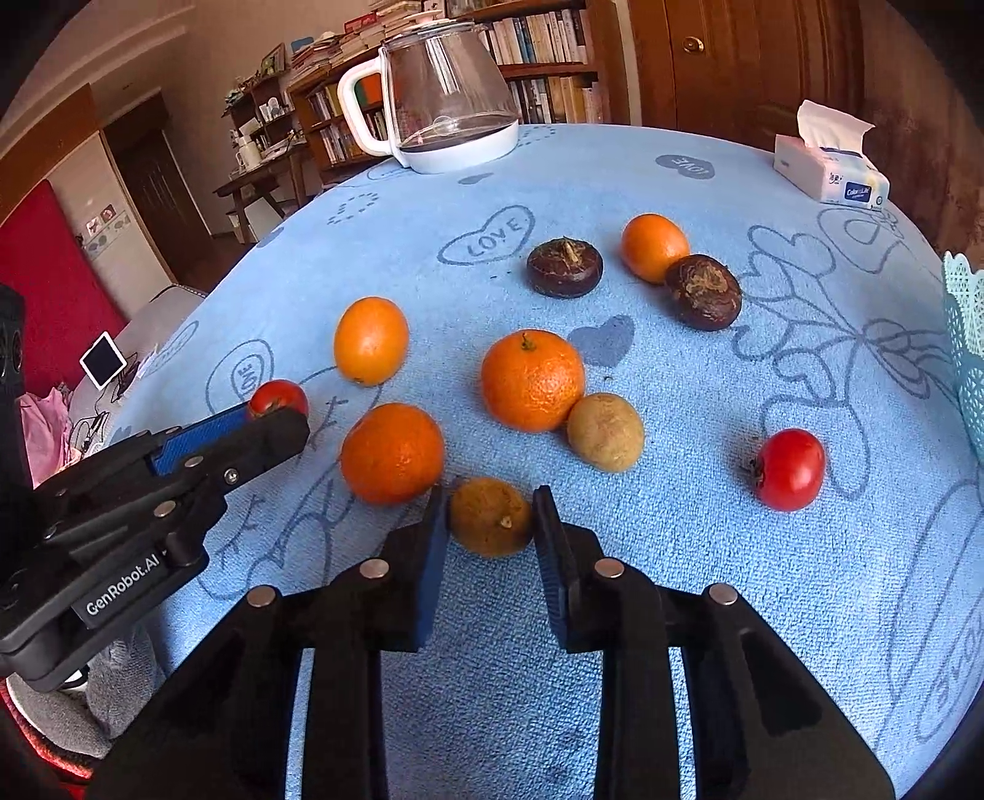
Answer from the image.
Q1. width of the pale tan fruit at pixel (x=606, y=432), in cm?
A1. About 2.8 centimeters

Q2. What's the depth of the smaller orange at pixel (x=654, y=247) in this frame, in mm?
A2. About 168 millimeters

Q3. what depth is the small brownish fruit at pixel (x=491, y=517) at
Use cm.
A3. About 11.0 centimeters

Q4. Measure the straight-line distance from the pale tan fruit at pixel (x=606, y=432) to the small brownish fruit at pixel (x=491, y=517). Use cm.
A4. About 4.5 centimeters

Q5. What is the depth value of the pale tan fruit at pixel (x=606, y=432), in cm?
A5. About 11.7 centimeters

